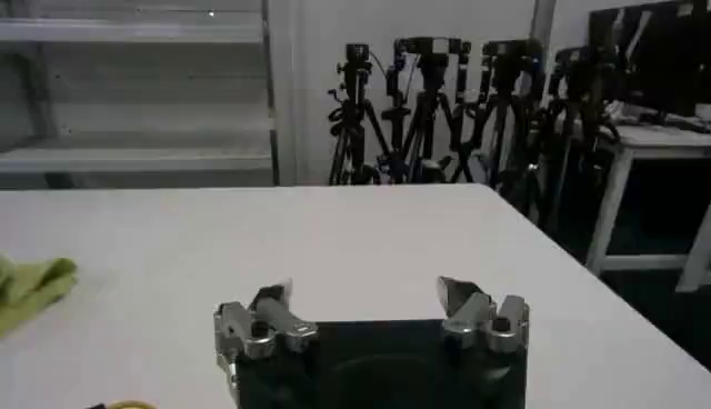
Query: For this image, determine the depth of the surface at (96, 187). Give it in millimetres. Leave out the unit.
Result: 1471
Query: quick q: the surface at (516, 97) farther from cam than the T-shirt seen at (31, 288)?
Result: yes
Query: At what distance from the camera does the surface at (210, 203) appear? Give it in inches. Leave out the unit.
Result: 25
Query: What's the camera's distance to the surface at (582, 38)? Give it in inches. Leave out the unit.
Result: 65
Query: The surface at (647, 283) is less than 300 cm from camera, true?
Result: yes
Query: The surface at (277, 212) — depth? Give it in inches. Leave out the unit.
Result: 24
